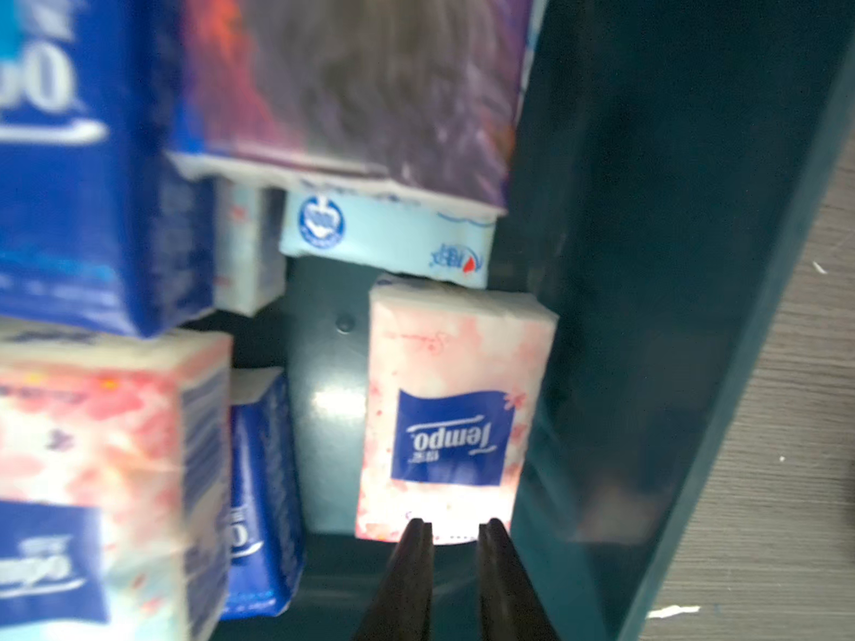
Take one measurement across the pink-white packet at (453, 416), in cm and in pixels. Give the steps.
Actual size: about 4.4 cm
Edge pixels: (367, 405), (529, 427)
Size in the image = sqrt((529 - 367)^2 + (427 - 405)^2) = 163 px
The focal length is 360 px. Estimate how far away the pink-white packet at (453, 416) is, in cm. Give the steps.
Distance = focal length * actual size / size in the image = 360 * 4.4 / 163 = 9.7 cm
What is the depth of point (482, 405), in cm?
9.5
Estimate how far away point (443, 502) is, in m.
0.10
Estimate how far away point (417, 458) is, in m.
0.10
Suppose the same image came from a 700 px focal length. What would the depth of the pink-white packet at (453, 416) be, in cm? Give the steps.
Distance = focal length * actual size / size in the image = 700 * 4.4 / 163 = 18.9 cm
